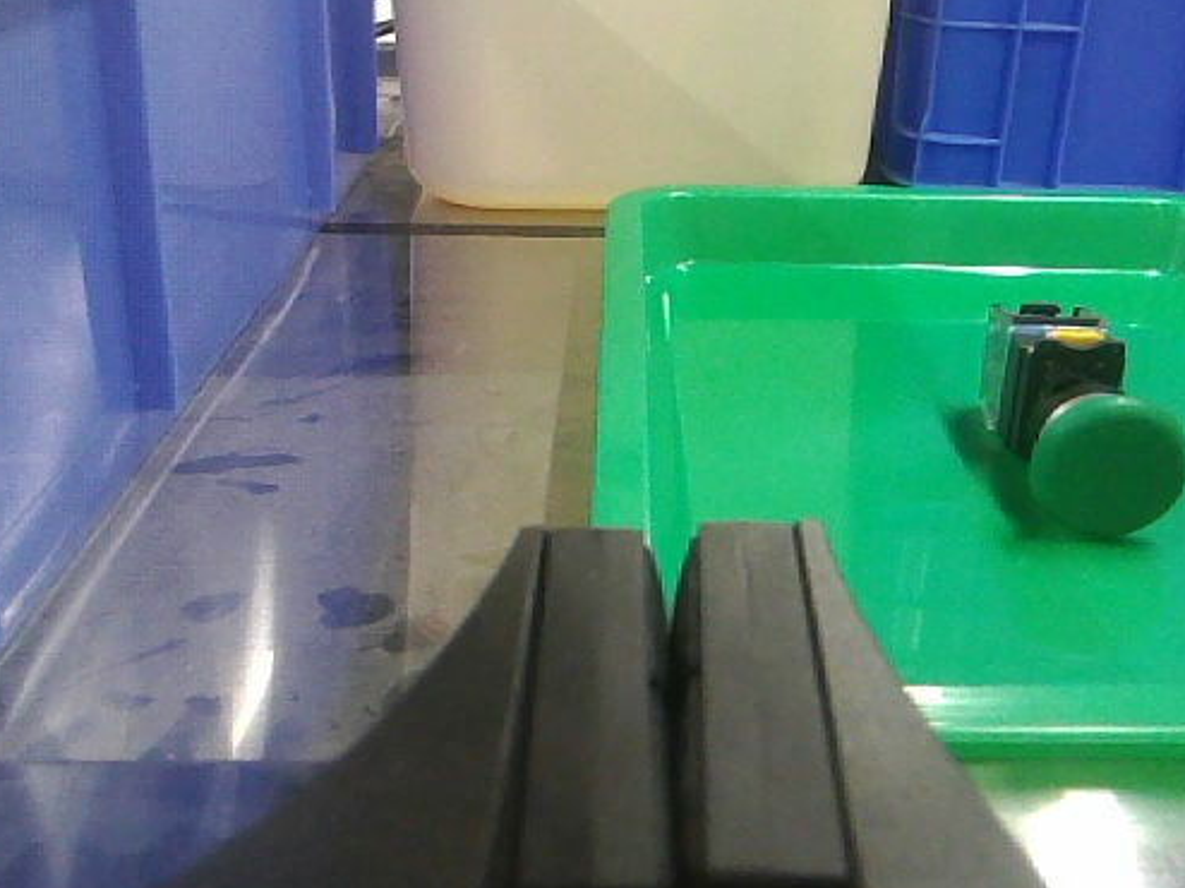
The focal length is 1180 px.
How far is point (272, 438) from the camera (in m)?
0.340
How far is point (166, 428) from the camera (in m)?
0.328
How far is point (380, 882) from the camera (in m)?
0.064
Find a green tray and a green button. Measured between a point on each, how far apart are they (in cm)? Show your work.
Green tray: pixel (795, 332), depth ≈ 42.2 cm
Green button: pixel (1114, 454), depth ≈ 28.5 cm
Gap across the image ≈ 6.6 cm
Depth gap = 42.2 − 28.5 = 13.7 cm
Straight-line distance = √(gap across the image² + depth gap²) = √(6.6² + 13.7²) = 15.2 cm
